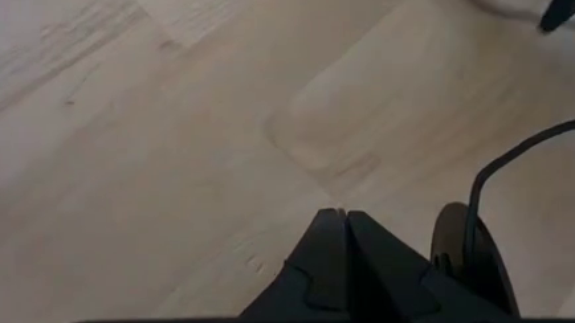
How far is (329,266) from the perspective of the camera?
74 millimetres

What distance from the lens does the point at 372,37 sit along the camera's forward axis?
185mm

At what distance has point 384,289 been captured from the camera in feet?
0.227

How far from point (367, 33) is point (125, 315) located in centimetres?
14.5

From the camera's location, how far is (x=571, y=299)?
0.158 meters

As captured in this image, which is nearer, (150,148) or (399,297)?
(399,297)

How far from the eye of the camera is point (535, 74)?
18.9 centimetres

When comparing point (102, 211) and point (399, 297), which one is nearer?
point (399, 297)

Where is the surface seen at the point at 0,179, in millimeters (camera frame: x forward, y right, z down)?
(151, -98, 6)

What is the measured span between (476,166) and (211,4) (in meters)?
0.129

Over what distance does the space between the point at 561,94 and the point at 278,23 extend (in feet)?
0.430

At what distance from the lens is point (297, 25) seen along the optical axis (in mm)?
183

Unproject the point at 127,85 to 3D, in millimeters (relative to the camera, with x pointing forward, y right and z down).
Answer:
(167, -61, -29)

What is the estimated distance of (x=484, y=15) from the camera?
0.644ft

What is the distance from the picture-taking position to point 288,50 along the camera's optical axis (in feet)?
0.586

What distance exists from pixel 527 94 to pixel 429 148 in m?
0.057

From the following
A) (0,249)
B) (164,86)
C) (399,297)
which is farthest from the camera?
(164,86)
